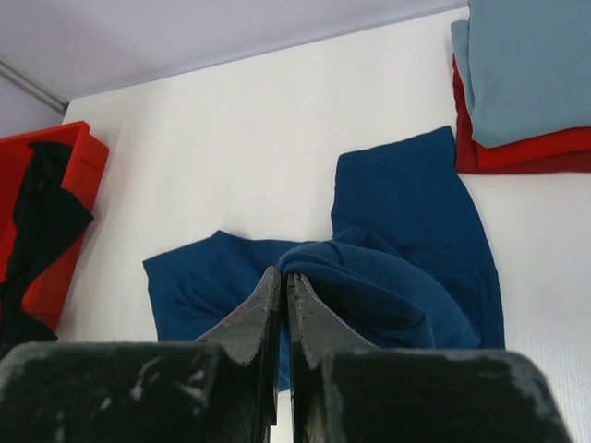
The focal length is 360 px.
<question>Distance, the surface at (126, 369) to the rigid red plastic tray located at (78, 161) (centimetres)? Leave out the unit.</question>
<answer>76.6</answer>
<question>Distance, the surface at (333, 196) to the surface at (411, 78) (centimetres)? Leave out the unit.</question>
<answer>21.4</answer>
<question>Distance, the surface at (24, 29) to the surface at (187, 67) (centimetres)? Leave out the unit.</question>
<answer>32.0</answer>
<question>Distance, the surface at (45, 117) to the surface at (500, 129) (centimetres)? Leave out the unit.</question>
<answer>100.9</answer>
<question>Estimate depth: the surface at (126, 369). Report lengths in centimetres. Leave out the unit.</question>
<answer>3.2</answer>
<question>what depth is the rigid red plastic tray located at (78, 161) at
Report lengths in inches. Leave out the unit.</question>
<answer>26.6</answer>
